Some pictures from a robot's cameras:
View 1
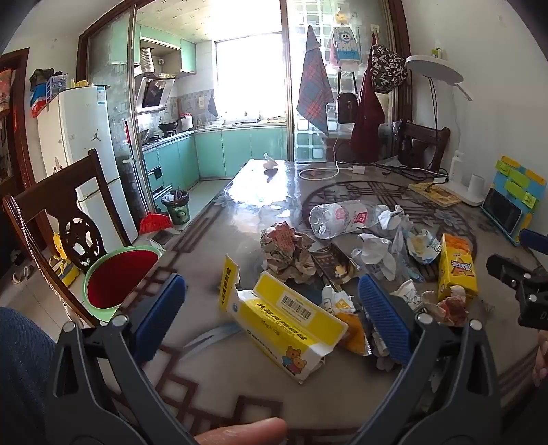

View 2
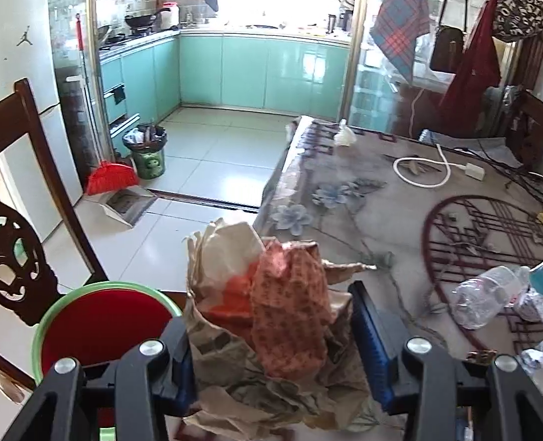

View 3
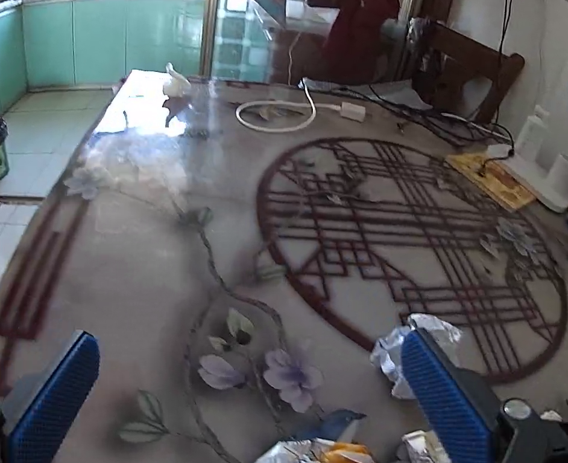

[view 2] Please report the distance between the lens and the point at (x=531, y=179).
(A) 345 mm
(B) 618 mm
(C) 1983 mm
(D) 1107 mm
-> B
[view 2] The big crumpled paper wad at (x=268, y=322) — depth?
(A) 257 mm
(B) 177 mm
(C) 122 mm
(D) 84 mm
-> D
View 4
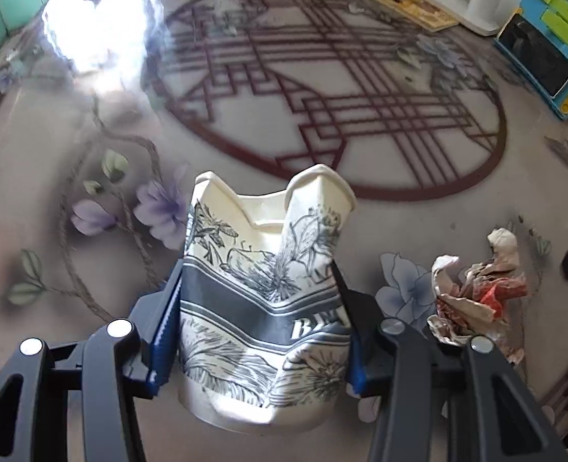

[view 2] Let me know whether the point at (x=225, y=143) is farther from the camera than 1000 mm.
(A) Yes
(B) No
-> A
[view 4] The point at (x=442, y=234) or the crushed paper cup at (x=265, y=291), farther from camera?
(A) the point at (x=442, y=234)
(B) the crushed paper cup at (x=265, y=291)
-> A
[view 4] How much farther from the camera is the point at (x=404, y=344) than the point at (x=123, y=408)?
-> 23 mm
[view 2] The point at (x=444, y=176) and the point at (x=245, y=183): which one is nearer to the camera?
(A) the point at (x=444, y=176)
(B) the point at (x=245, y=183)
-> A
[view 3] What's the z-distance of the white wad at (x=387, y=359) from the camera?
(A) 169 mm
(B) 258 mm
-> B
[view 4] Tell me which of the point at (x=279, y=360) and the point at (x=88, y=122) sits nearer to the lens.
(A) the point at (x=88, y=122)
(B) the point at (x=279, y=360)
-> B
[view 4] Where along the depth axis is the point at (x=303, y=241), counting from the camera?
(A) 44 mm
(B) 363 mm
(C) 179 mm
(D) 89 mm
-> D
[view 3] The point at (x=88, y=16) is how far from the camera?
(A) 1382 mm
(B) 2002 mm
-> B
